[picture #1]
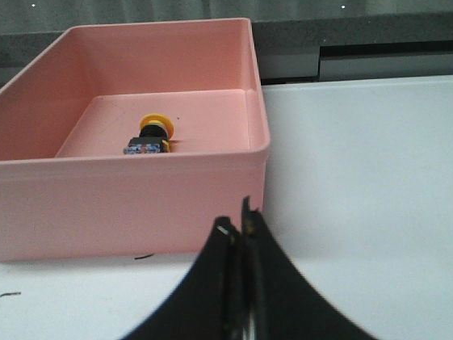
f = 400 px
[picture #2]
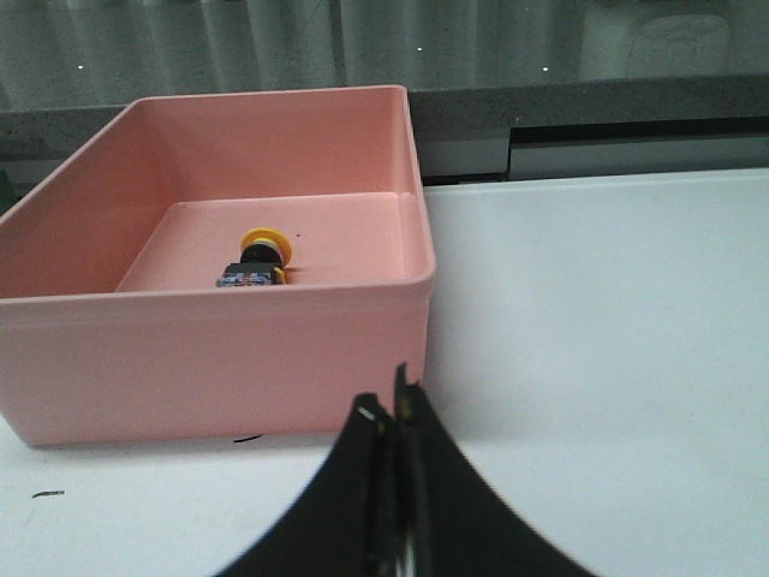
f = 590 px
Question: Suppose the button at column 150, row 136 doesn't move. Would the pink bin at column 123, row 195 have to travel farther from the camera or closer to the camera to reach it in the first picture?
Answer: Farther

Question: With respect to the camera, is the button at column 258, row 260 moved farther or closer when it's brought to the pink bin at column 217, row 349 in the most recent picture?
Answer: Closer

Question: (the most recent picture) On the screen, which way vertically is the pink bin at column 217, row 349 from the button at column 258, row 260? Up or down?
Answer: Down

